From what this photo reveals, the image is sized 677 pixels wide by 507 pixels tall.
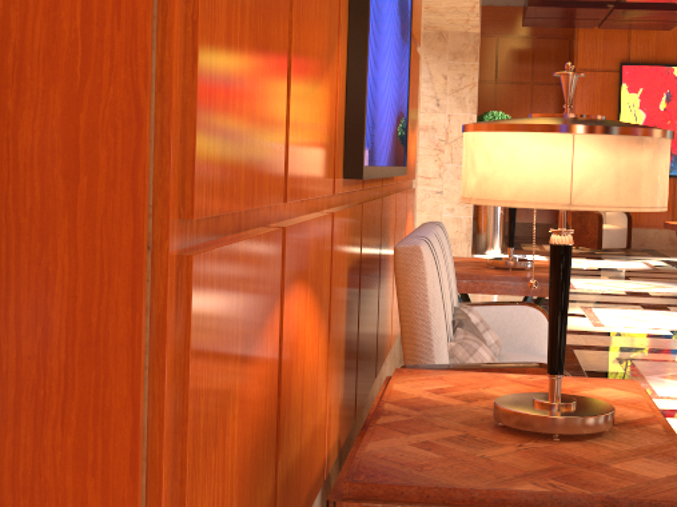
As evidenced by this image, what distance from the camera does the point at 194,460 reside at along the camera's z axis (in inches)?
68.6

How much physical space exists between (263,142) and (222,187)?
1.13ft

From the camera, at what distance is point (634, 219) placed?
18.2m

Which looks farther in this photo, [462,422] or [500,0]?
[500,0]

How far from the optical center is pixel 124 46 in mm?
1593

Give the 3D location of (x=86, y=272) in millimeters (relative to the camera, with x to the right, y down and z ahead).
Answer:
(-341, 26, 1621)

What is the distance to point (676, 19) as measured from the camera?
51.9 feet

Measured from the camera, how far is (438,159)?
45.3 feet

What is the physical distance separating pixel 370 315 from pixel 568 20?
504 inches

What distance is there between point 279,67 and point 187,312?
77cm

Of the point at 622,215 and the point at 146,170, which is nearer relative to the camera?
the point at 146,170

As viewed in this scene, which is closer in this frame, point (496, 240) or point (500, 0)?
point (496, 240)

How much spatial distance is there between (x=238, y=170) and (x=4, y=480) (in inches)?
24.4

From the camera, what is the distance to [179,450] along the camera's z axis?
5.59 ft

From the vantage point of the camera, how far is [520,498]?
210cm

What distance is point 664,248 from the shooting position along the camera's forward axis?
59.7 feet

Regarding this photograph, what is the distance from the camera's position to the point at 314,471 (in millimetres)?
3081

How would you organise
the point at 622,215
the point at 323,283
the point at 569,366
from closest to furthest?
the point at 323,283, the point at 569,366, the point at 622,215

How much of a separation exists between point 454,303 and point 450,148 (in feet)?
30.5

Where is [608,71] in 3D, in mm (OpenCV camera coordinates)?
(4175, -2821, 18093)

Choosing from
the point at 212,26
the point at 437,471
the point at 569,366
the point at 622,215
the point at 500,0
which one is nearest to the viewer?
the point at 212,26

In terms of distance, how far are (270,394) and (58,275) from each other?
82 cm

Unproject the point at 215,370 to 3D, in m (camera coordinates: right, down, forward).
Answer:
(-0.19, 0.18, 1.86)
